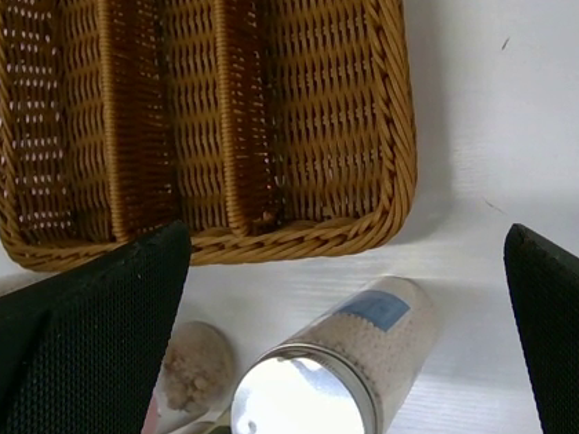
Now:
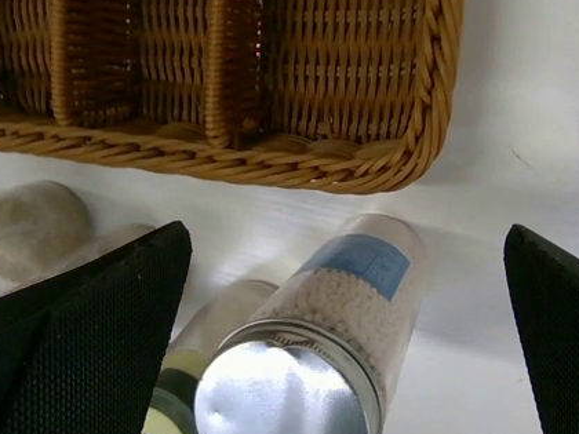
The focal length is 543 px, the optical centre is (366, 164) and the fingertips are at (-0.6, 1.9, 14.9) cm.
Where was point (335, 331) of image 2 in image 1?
[335, 350]
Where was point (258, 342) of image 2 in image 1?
[272, 359]
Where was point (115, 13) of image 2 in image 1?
[155, 149]
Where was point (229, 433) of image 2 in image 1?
out of view
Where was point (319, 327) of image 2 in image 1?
[322, 347]
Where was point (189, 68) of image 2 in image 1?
[216, 182]
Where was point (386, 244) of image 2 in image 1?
[388, 294]
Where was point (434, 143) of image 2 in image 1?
[404, 201]
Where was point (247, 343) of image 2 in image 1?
[265, 362]
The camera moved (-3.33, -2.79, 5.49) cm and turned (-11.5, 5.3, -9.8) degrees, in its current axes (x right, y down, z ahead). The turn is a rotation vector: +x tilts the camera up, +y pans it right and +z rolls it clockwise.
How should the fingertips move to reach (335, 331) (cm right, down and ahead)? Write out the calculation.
Same point in image 1: (335, 350)
Lens distortion: small
Without the rotation = (335, 350) rotated by (11.5, -5.3, 9.8) degrees = (266, 225)
Parallax in y = 225 - 331 = -106 px
Pixels from centre = 225 - 164 = 61 px
Depth = (focal length * move down - pixels from centre * move ahead) / parallax = (543 * (-2.79) - 61 * 5.49) / (-106) = (-1514.97 - 334.89) / (-106) = -1849.86 / (-106) = 17.5 cm
Right of the camera = (x - centre x) * depth / focal length = (335 - 366) * 17.5 / 543 = -1.0 cm
Down from the camera = (y - centre y) * depth / focal length = (331 - 164) * 17.5 / 543 = 5.4 cm
From the fingertips = (right, down, depth) - fingertips = (-1.0, 5.4, 17.5) - (-0.6, 1.9, 14.9) = (-0.4, 3.5, 2.6) cm
Is that point where the fingertips would close? no
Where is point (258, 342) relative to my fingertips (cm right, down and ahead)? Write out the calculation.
Same point in image 1: (272, 359)
Lens distortion: small
Without the rotation = (272, 359) rotated by (11.5, -5.3, 9.8) degrees = (203, 224)
Parallax in y = 224 - 342 = -118 px
Pixels from centre = 224 - 164 = 60 px
Depth = (focal length * move down - pixels from centre * move ahead) / parallax = (543 * (-2.79) - 60 * 5.49) / (-118) = (-1514.97 - 329.4) / (-118) = -1844.37 / (-118) = 15.6 cm
Right of the camera = (x - centre x) * depth / focal length = (258 - 366) * 15.6 / 543 = -3.1 cm
Down from the camera = (y - centre y) * depth / focal length = (342 - 164) * 15.6 / 543 = 5.1 cm
From the fingertips = (right, down, depth) - fingertips = (-3.1, 5.1, 15.6) - (-0.6, 1.9, 14.9) = (-2.5, 3.2, 0.7) cm
Is that point where the fingertips would close? no
